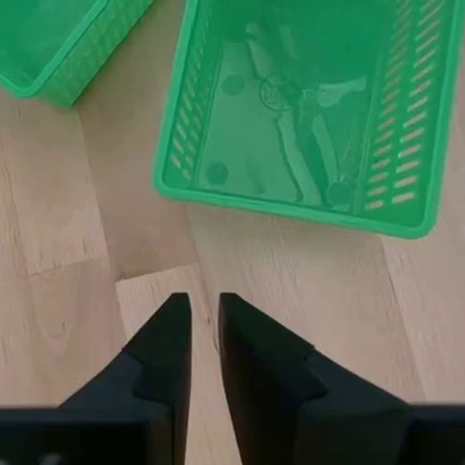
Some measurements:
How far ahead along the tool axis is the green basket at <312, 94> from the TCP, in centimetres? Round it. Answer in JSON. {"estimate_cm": 15}
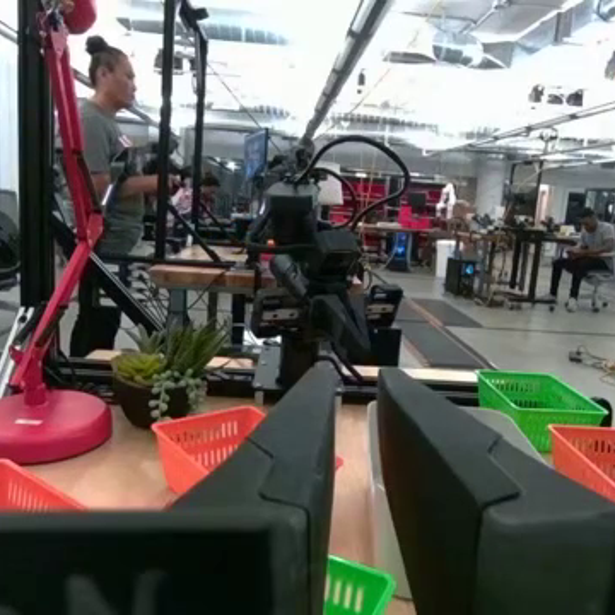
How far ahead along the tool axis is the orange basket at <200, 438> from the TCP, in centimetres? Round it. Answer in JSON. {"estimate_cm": 34}
